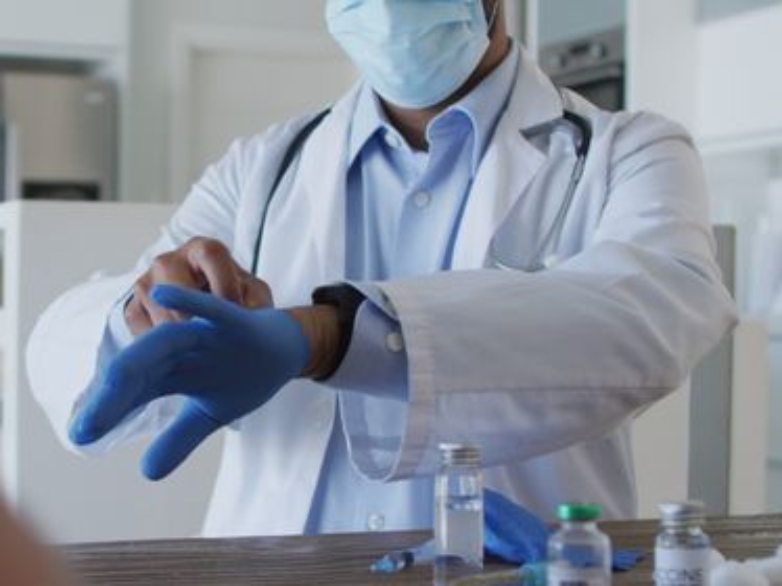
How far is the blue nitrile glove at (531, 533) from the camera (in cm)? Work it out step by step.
Edges: (484, 493), (640, 560)
Real size ≈ 11.0 cm
Size in pixels = √((640 − 484)² + (560 − 493)²) = 170 px
Focal length ≈ 1420 px
Distance = focal length × real size / size in pixels = 1420 × 11.0 / 170 = 91.9 cm
